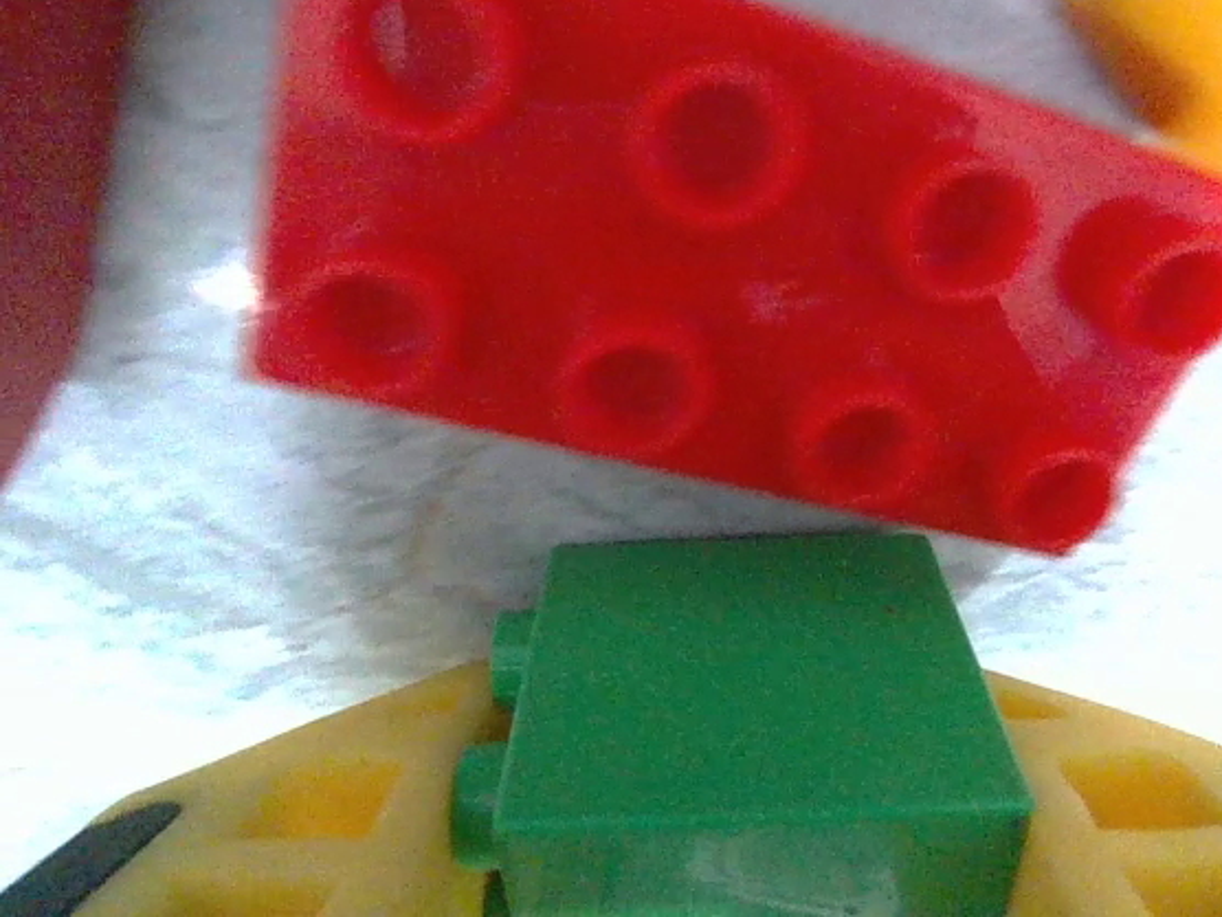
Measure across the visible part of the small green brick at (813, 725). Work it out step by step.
Real size: about 3.8 cm
Edges: (513, 725), (1001, 725)
Size in pixels = 1001 - 513 = 488 px
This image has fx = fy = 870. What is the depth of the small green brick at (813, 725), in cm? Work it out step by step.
Distance = focal length * real size / size in pixels = 870 * 3.8 / 488 = 6.8 cm
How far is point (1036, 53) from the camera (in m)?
0.07
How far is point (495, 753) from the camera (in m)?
0.07
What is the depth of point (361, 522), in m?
0.08
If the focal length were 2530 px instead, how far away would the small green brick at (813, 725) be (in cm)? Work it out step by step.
Distance = focal length * real size / size in pixels = 2530 * 3.8 / 488 = 19.7 cm
